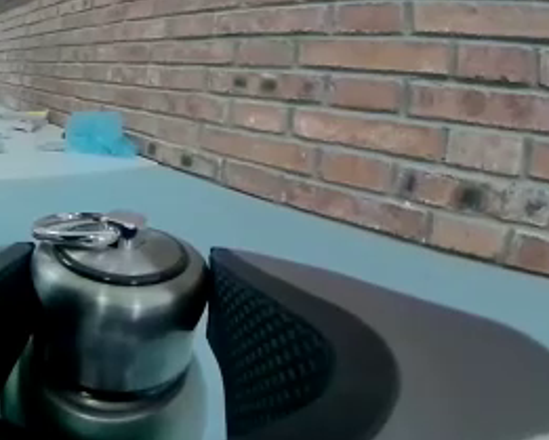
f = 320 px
how far away is pixel <303, 287> from the camera in this shot
Tell me briefly.
Answer:
8.5 cm from the camera.
how far away is pixel <268, 190> from the camera in this shot
Tell me briefly.
Answer:
58.9 cm from the camera.
how far away is pixel <314, 310> from the camera in this shot
Tell me briefly.
Answer:
7.7 cm from the camera.
how far away is pixel <270, 304> from the camera in this shot
Tell me briefly.
Answer:
8.1 cm from the camera.
